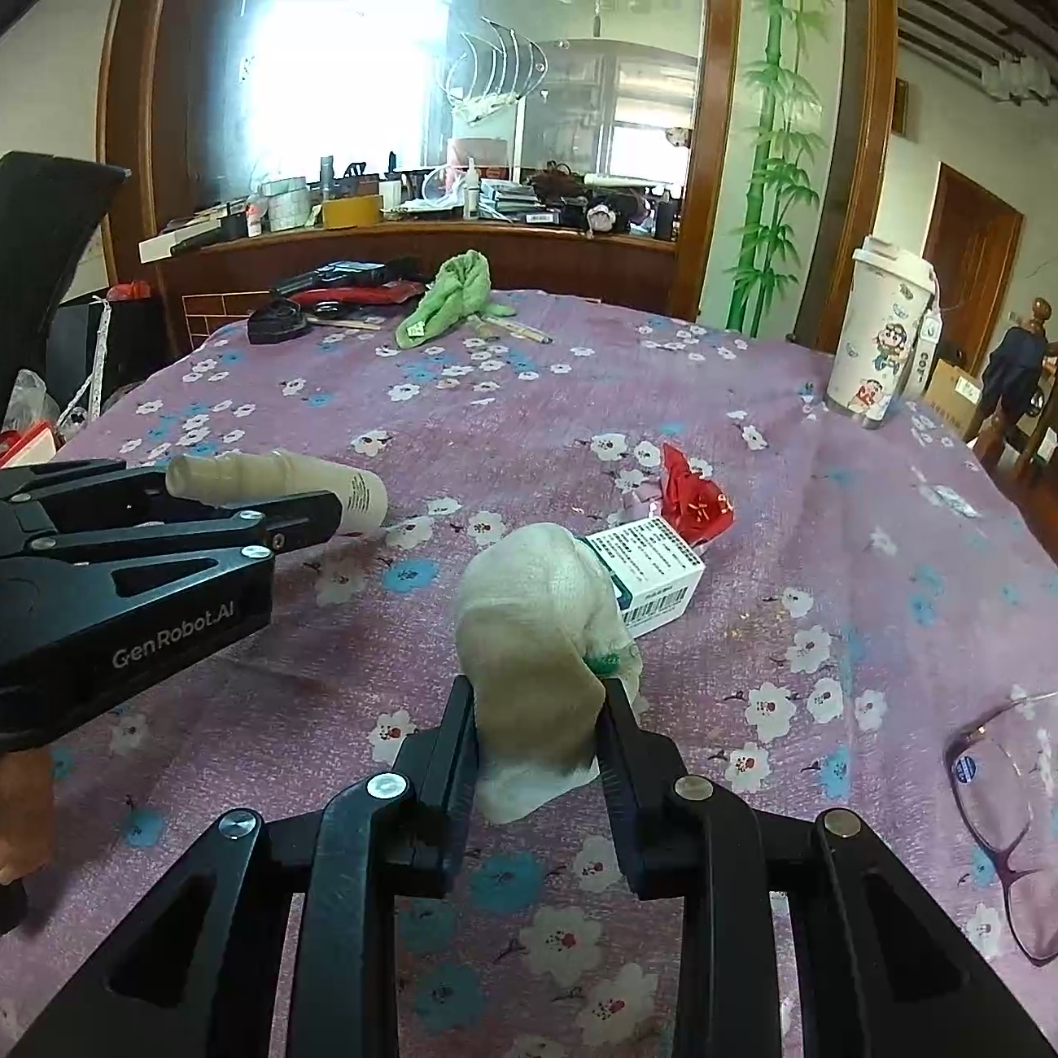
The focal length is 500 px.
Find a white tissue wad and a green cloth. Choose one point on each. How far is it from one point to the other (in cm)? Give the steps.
White tissue wad: pixel (535, 601), depth ≈ 9.9 cm
Green cloth: pixel (462, 284), depth ≈ 47.1 cm
Offset in the image plane ≈ 31.2 cm
Depth offset = 47.1 − 9.9 = 37.2 cm
Total distance = √(offset in the image plane² + depth offset²) = √(31.2² + 37.2²) = 48.6 cm
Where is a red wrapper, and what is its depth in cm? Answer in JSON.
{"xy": [697, 509], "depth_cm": 22.3}
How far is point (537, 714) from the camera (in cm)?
9.7
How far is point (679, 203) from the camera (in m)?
0.601
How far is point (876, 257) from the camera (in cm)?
31.0
